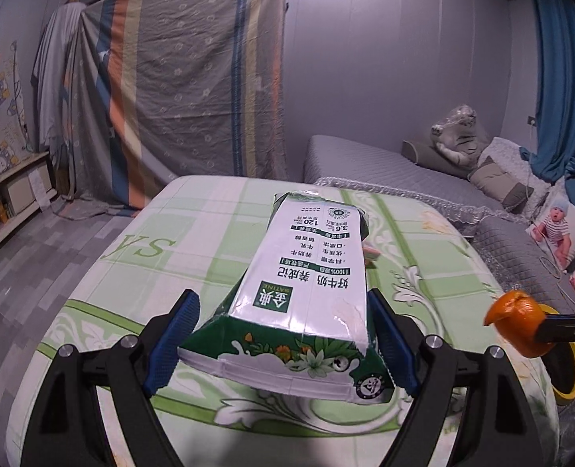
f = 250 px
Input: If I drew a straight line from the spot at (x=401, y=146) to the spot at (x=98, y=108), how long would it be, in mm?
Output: 2368 mm
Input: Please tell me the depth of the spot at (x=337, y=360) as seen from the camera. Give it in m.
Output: 0.076 m
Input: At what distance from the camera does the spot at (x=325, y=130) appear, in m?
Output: 1.802 m
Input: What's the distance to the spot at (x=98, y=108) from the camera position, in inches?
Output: 44.6 in
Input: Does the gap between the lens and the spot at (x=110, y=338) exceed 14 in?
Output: No
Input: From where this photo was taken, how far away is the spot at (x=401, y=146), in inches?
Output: 72.0 in
